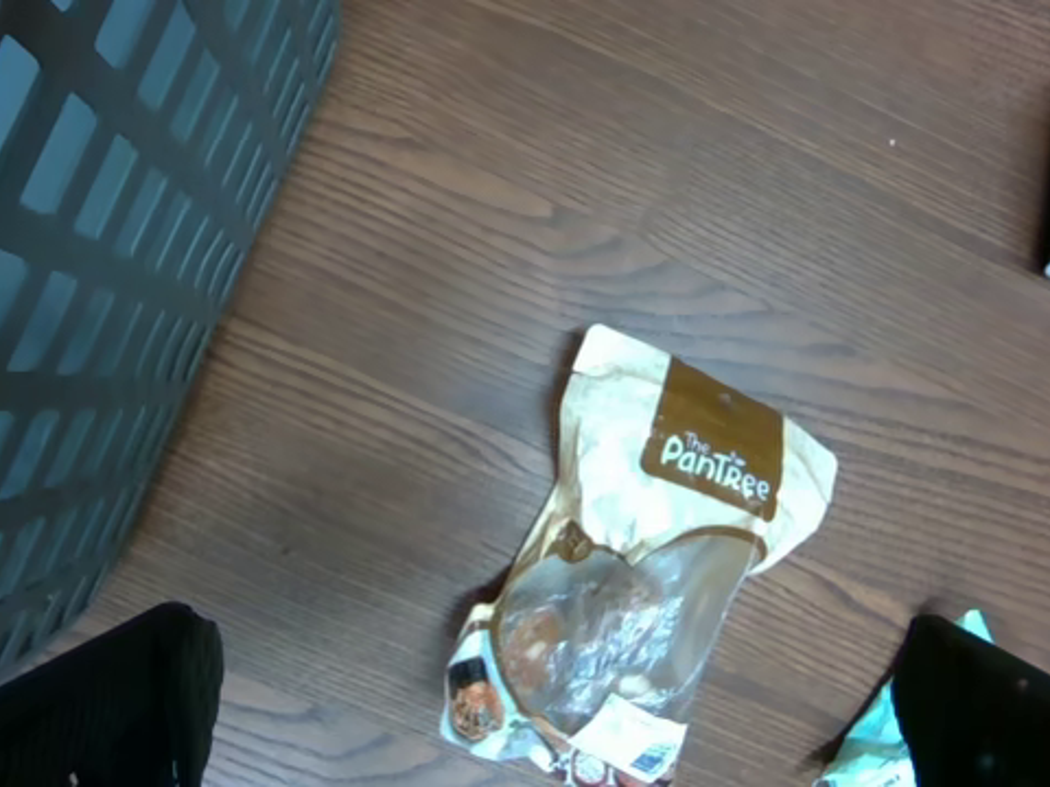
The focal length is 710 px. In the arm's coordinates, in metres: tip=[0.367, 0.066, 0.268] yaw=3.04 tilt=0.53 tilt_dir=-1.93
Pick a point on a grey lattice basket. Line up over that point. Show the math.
Grey lattice basket: pixel (75, 127)
Going straight down, the gripper lands at: (469, 489)
Offset right in the image ≈ -0.098 m
Offset up in the image ≈ 0.099 m
Image right, in the arm's axes = (cos(yaw), sin(yaw)) = (cos(3.04), sin(3.04)) = (-0.995, 0.101)
Image up, in the arm's axes = (-sin(yaw), cos(yaw)) = (-0.101, -0.995)
Move = offset right * image right + offset up * image up = -0.098 * (-0.995, 0.101) + 0.099 * (-0.101, -0.995) = (0.088, -0.108) m
Target = tip + move = (0.367, 0.066) + (0.088, -0.108) = (0.455, -0.042) m
Distance to move = sqrt(0.088^2 + (-0.108)^2) = 0.139 m
Lined up to begin with (within 0.02 m)? 0.139 >= 0.02, so no
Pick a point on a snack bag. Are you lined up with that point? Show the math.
Snack bag: pixel (696, 479)
Going straight down, the gripper lands at: (469, 489)
Offset right in the image ≈ 0.104 m
Offset up in the image ≈ 0.009 m
Image right, in the arm's axes = (cos(yaw), sin(yaw)) = (cos(3.04), sin(3.04)) = (-0.995, 0.101)
Image up, in the arm's axes = (-sin(yaw), cos(yaw)) = (-0.101, -0.995)
Move = offset right * image right + offset up * image up = 0.104 * (-0.995, 0.101) + 0.009 * (-0.101, -0.995) = (-0.104, 0.002) m
Target = tip + move = (0.367, 0.066) + (-0.104, 0.002) = (0.263, 0.068) m
Distance to move = sqrt((-0.104)^2 + 0.002^2) = 0.104 m
Lined up (within 0.02 m)? 0.104 >= 0.02, so no
